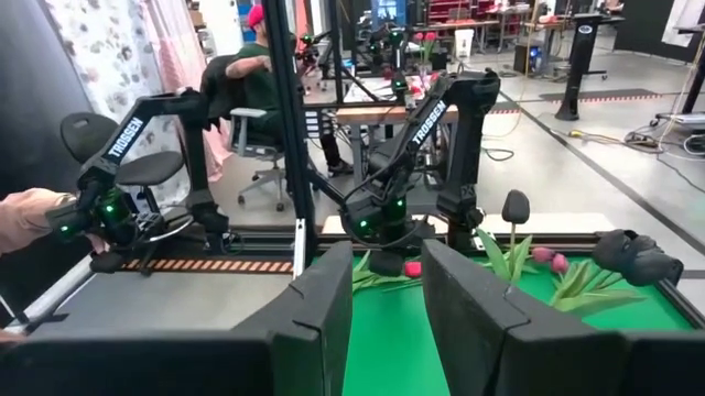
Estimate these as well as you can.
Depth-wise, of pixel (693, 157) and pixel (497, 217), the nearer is pixel (497, 217).
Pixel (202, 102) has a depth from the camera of 0.745 m.
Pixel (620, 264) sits 0.345 m from the camera.
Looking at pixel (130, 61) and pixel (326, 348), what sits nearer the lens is pixel (326, 348).
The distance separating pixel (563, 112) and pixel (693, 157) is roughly 1.474 m.
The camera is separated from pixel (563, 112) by 4.462 m.
